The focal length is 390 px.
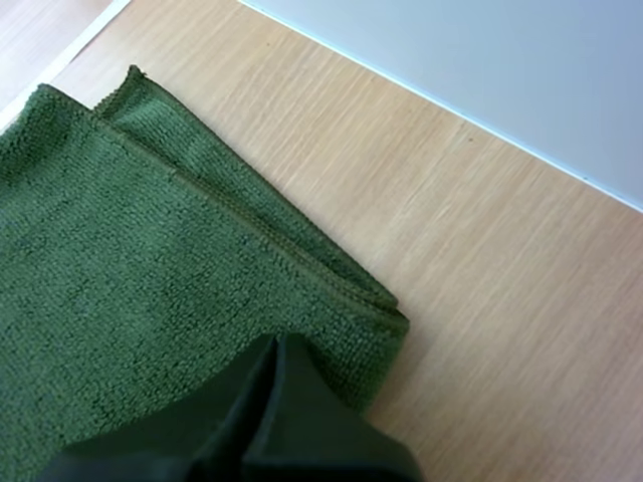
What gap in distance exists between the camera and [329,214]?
0.484 ft

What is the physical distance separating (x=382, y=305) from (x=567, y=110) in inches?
3.77

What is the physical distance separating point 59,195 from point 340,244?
122 millimetres

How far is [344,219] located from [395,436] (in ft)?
0.245

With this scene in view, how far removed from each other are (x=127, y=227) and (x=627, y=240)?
17.4 centimetres

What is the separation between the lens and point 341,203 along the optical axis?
0.148m

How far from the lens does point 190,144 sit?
0.161m

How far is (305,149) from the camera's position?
16.0 cm

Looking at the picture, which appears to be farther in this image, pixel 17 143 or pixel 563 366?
pixel 17 143

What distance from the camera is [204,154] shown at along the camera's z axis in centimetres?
15.8

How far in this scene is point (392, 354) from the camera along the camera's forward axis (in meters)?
0.119

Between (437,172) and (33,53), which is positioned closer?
(437,172)

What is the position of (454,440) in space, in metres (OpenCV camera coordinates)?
(0.038, 0.058, 0.114)

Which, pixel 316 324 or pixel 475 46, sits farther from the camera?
pixel 475 46

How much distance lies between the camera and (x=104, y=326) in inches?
5.50

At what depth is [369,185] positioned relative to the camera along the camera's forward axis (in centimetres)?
14.7

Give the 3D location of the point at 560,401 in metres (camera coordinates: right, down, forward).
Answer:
(0.067, 0.045, 0.110)

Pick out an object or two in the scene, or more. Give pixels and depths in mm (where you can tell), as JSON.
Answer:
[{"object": "towel", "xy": [132, 252], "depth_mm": 147}, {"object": "shut dark wedge", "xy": [272, 397]}]
